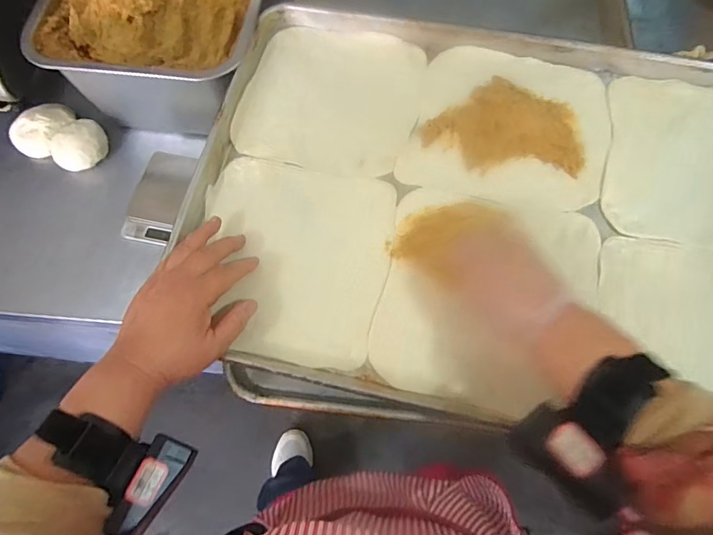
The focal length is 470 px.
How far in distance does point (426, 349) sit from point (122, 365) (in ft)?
0.82

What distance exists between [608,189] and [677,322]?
13.8cm

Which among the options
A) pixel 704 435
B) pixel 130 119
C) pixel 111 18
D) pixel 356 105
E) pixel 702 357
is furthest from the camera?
pixel 130 119

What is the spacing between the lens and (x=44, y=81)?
0.68m

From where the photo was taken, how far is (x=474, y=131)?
48.3 centimetres

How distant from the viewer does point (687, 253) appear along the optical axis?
437mm

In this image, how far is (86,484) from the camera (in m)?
0.33

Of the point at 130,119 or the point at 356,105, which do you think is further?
the point at 130,119

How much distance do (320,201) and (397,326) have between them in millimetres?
147

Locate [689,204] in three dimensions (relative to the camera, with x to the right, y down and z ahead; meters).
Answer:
(0.331, -0.064, 0.462)

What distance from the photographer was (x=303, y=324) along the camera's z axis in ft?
1.44

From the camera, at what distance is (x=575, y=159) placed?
1.521 ft

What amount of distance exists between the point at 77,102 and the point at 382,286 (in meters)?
0.53

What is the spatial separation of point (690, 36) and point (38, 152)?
99.9cm

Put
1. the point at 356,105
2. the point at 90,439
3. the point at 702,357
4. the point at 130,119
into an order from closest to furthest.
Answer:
the point at 90,439, the point at 702,357, the point at 356,105, the point at 130,119

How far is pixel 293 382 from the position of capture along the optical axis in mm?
459

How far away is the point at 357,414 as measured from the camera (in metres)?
0.42

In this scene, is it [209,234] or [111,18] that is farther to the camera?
[111,18]

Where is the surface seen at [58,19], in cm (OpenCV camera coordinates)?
(-35.9, -29.9, 54.6)

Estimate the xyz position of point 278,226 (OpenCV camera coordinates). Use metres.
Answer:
(-0.078, -0.042, 0.463)

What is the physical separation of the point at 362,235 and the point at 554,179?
0.20 m

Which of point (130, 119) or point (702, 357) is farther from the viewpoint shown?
point (130, 119)

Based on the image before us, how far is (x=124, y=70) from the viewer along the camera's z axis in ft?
1.70
